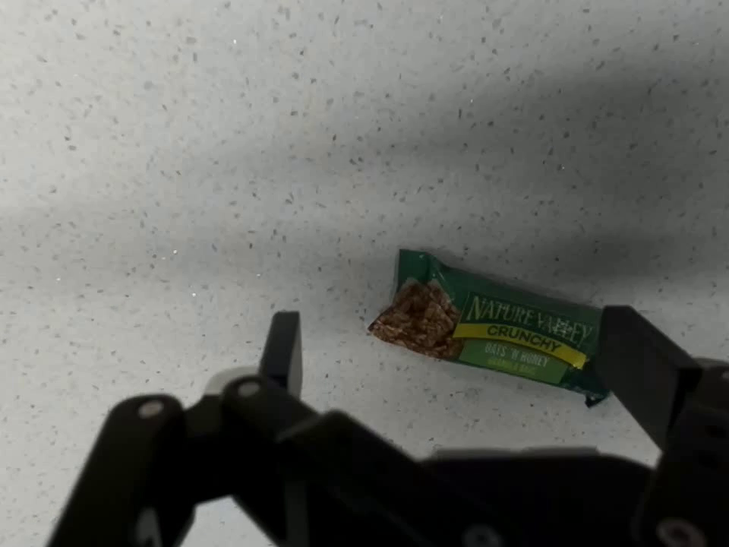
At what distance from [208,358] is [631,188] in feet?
0.742

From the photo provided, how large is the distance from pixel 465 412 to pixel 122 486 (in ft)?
0.830

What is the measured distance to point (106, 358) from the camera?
291 mm

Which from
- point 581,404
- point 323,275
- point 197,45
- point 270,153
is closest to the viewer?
point 197,45

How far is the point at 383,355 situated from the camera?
0.297 m

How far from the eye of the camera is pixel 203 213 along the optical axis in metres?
0.259

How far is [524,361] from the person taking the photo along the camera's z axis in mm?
271

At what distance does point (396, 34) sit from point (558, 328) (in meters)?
0.152

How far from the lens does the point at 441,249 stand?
0.891ft

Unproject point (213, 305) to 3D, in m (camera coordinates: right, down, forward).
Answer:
(-0.078, 0.016, 0.281)

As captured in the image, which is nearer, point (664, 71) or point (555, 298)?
point (664, 71)

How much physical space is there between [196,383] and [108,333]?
5.3 centimetres

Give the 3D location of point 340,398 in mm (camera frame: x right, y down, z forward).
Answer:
(-14, 69, 308)

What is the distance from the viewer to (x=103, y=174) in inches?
9.82

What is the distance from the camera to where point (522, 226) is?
268 millimetres

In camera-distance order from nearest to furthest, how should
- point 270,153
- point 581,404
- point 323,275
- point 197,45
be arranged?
point 197,45, point 270,153, point 323,275, point 581,404

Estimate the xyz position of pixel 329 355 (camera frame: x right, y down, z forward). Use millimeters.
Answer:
(-19, 44, 296)

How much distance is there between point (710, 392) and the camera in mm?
110

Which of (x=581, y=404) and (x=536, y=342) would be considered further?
(x=581, y=404)

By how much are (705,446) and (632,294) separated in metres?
0.216

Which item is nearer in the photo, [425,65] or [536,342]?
[425,65]

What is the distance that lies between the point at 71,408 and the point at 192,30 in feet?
0.700

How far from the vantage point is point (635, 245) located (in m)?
0.275
